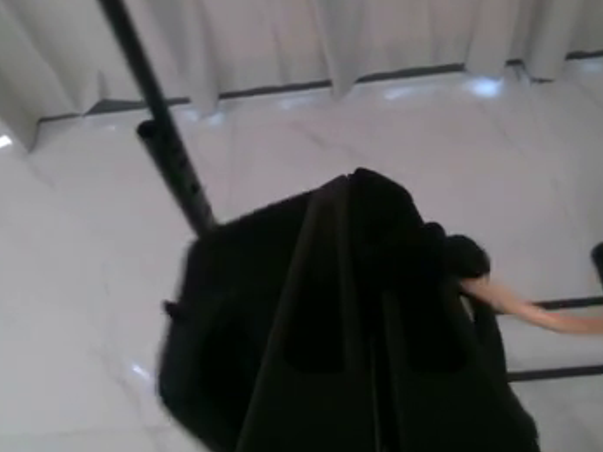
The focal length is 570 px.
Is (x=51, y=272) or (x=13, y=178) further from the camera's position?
(x=13, y=178)

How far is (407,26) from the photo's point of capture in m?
1.46

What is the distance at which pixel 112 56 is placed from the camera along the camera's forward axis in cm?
151.5

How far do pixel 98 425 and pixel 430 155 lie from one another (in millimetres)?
990

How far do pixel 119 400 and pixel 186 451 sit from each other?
190 millimetres

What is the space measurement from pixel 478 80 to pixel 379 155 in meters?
0.37

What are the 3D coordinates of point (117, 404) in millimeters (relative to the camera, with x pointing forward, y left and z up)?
(1200, 386, -376)

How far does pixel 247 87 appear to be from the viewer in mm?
1608

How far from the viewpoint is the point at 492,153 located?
4.644ft

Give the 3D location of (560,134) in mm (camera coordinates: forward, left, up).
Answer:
(1418, -660, 232)

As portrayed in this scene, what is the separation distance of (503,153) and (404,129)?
25.9 cm

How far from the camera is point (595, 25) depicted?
1451 mm

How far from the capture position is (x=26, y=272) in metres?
1.40

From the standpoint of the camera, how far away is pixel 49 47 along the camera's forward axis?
1.49 meters

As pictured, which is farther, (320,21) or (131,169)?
(131,169)

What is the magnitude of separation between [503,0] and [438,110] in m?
0.31

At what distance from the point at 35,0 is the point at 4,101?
1.042 feet

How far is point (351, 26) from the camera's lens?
4.717ft

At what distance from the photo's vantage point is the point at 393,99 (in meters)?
1.55

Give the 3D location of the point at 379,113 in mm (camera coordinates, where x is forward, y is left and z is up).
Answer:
(1530, -216, 305)
